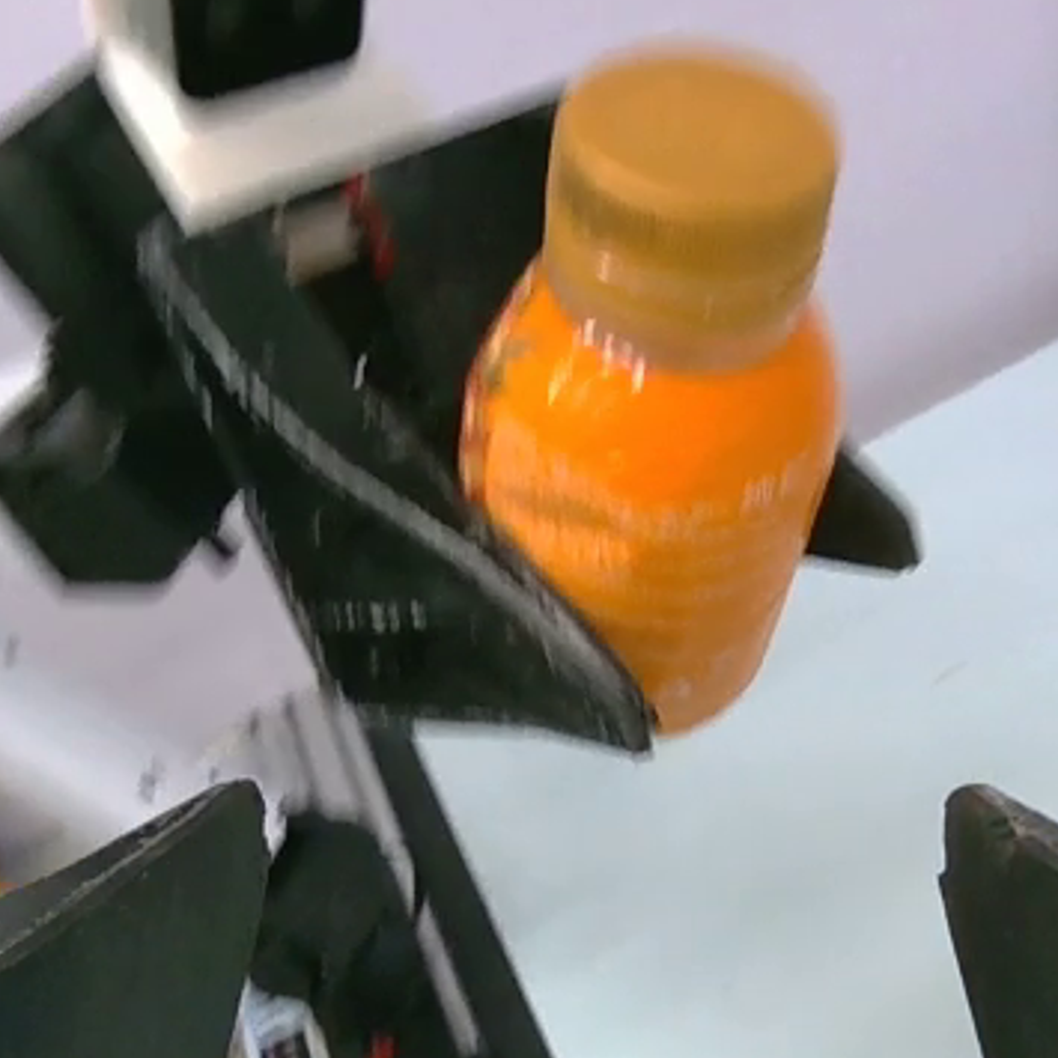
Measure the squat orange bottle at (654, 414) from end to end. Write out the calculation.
True size: about 8.7 cm
Edge pixels: (587, 618), (770, 64)
Apparent size = sqrt((770 - 587)^2 + (618 - 64)^2) = 583 px
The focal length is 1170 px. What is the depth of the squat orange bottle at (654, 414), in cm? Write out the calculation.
Distance = focal length * true size / apparent size = 1170 * 8.7 / 583 = 17.5 cm
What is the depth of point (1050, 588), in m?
0.738
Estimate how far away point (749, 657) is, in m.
0.221
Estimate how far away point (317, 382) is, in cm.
20.7
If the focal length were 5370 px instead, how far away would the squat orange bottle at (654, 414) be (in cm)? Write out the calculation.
Distance = focal length * true size / apparent size = 5370 * 8.7 / 583 = 80.1 cm
